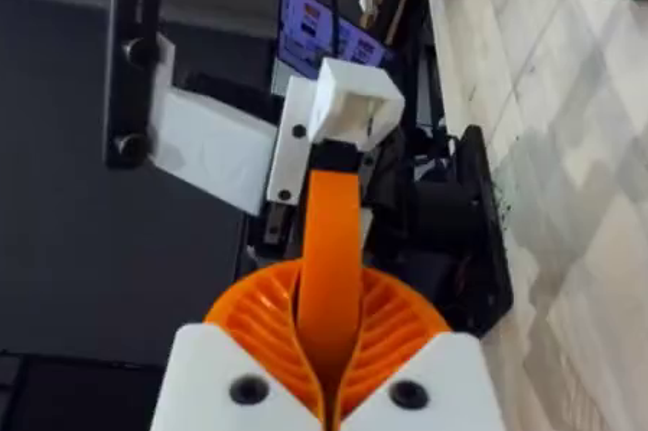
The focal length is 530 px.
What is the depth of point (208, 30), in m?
3.103
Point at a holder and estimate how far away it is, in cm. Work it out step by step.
Pixel: (358, 98)
Endpoints: (313, 98), (399, 117)
Apparent size = √((399 - 313)² + (117 - 98)²) = 88 px
Physical size ≈ 4.5 cm
Depth = focal length · physical size / apparent size = 530 · 4.5 / 88 = 27.1 cm
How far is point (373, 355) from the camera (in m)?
0.152
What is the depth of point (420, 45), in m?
0.797
